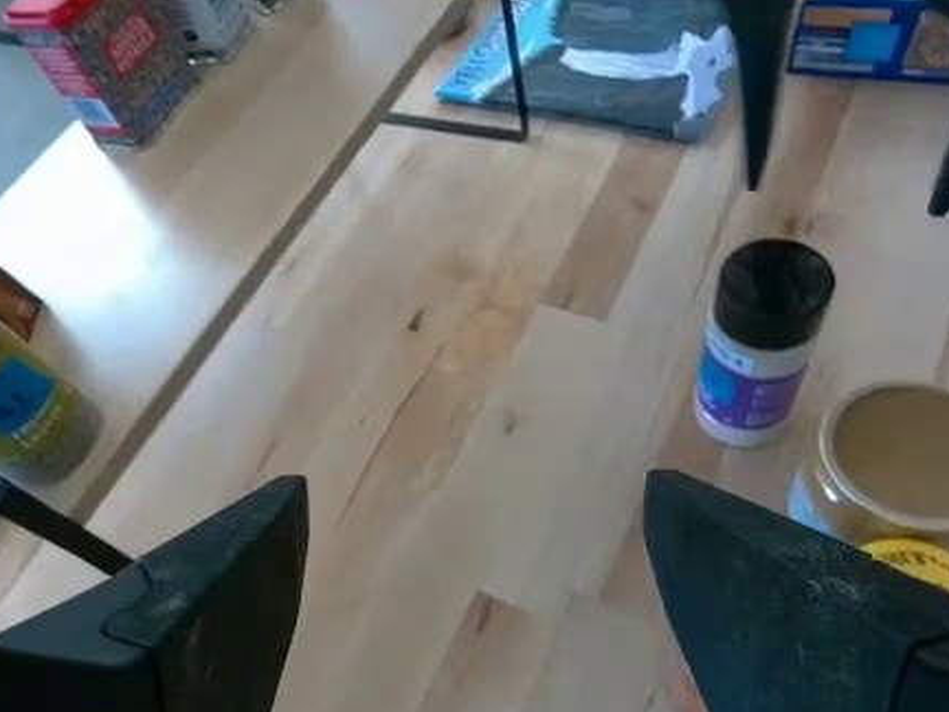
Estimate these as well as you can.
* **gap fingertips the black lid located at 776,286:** 10 in
